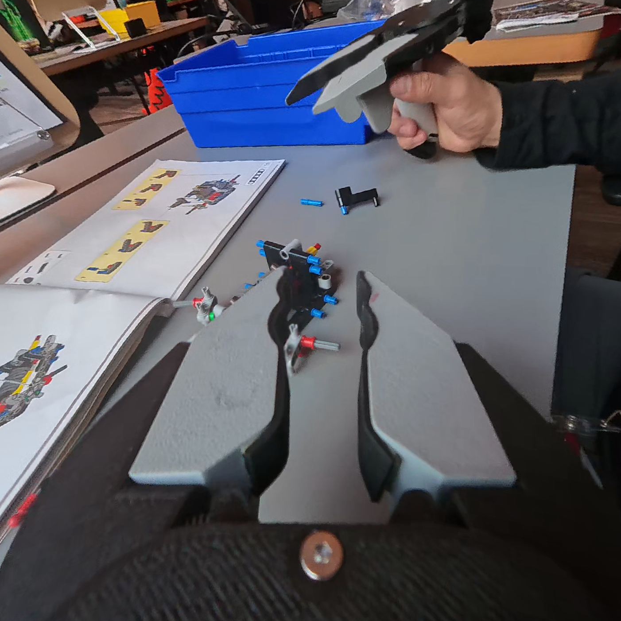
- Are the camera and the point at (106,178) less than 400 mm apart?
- No
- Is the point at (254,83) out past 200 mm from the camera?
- Yes
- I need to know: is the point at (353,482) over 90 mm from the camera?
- Yes
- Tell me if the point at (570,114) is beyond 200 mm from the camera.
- Yes
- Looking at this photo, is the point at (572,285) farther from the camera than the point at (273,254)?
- Yes
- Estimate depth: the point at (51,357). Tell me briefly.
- Roughly 255 mm.
